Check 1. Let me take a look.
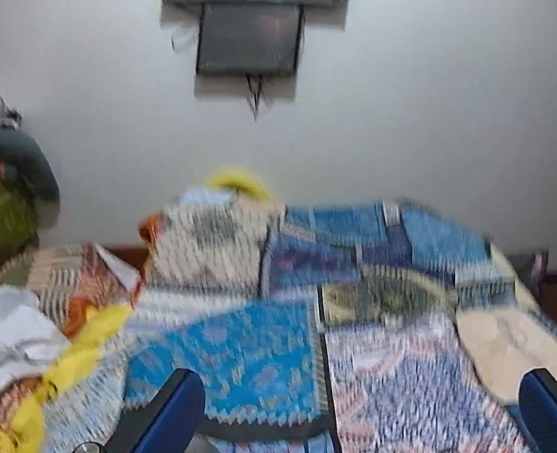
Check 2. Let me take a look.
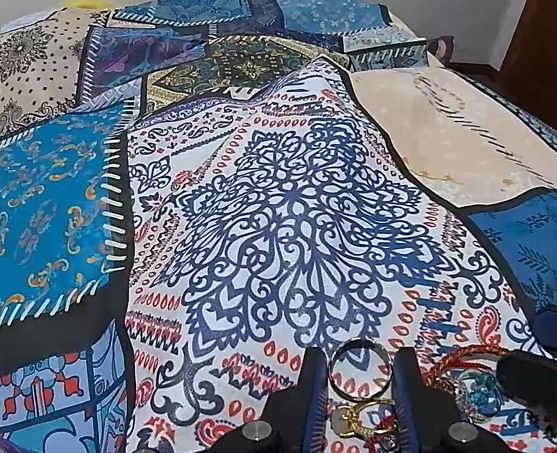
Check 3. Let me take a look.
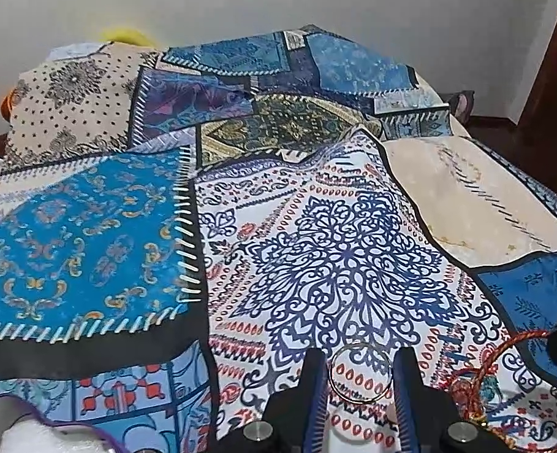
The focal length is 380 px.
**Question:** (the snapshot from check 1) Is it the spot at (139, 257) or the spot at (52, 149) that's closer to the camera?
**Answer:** It looks like the spot at (139, 257) is nearer.

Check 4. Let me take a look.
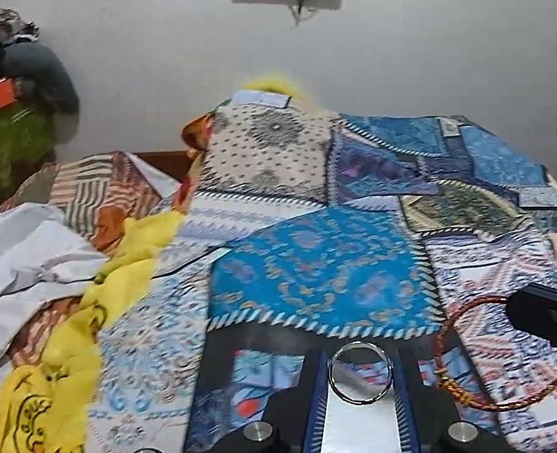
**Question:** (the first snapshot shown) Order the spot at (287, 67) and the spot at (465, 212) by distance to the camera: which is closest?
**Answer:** That's the spot at (287, 67).

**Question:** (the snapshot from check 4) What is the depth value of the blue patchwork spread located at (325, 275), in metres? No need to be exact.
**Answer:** I'd say 0.4 meters.

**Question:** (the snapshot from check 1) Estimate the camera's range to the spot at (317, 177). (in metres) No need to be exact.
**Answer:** About 1.6 meters from the camera.

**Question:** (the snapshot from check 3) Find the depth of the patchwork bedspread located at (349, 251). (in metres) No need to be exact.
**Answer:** I'd say 0.2 meters.

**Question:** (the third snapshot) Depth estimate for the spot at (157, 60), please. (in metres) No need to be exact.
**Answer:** Somewhere near 0.6 meters.

